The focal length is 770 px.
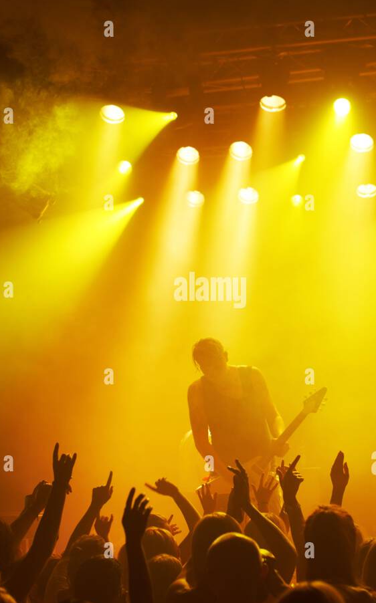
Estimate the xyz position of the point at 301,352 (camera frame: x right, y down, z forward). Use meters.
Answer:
(1.71, 0.77, 11.50)

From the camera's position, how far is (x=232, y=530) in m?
3.05

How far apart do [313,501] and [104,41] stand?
19.4 feet

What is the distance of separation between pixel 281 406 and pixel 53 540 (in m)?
8.51

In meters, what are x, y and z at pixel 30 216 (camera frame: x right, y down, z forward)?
(-1.85, -0.99, 9.09)

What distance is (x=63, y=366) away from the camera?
10.6m

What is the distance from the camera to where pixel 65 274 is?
1040cm

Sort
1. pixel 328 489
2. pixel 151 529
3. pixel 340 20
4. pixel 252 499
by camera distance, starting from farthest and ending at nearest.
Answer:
pixel 328 489 > pixel 340 20 > pixel 252 499 > pixel 151 529

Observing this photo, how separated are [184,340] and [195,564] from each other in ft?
28.5

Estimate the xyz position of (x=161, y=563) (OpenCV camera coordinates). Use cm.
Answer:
(-11, 110, 318)

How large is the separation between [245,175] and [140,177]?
1422 millimetres

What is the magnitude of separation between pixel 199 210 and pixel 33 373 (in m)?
3.27

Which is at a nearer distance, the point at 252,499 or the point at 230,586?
the point at 230,586

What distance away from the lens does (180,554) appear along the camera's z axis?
4.31 meters

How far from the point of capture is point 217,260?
11.3 meters

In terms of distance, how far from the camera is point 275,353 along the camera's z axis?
11.6 m

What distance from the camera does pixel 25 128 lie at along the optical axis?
26.1 ft

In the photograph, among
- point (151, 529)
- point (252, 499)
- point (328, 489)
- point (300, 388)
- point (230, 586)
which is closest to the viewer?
point (230, 586)

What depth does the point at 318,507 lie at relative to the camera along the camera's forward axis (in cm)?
291

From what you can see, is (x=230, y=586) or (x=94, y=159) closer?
(x=230, y=586)

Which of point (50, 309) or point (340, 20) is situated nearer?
point (340, 20)

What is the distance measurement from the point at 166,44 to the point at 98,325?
4432 millimetres

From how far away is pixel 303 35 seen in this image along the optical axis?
7.76 metres
